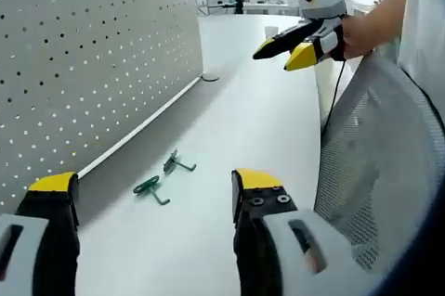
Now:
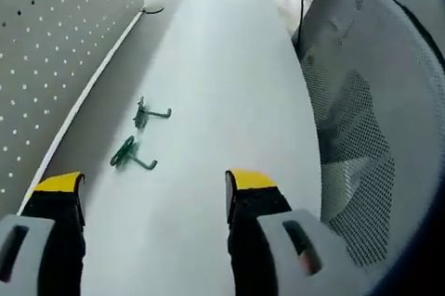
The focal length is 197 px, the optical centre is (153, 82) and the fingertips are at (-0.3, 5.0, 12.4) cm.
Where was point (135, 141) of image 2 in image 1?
[159, 181]
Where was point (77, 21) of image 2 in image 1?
[142, 75]
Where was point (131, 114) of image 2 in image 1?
[163, 160]
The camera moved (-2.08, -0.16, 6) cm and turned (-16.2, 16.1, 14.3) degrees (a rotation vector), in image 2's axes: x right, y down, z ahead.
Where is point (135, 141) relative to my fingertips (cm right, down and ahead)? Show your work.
Same point in image 1: (159, 181)
Lens distortion: too large to triangulate
Depth ≈ 24.0 cm
Right of the camera ≈ -2.2 cm
Down from the camera ≈ 7.4 cm
Offset = (right, down, depth) - fingertips = (-2.2, 7.4, 24.0) - (-0.3, 5.0, 12.4) = (-1.9, 2.4, 11.6) cm
Between the fingers? no
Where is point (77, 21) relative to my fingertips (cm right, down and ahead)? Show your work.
Same point in image 1: (142, 75)
Lens distortion: small
Corrected for the turn = (142, 75) rotated by (16.2, -16.1, -14.3) degrees = (73, 26)
Shift in y = 26 - 21 = 5 px, too small to triangulate
Depth ≈ 29.0 cm
Right of the camera ≈ -12.2 cm
Down from the camera ≈ -9.8 cm
Offset = (right, down, depth) - fingertips = (-12.2, -9.8, 29.0) - (-0.3, 5.0, 12.4) = (-11.9, -14.8, 16.6) cm
Between the fingers? no
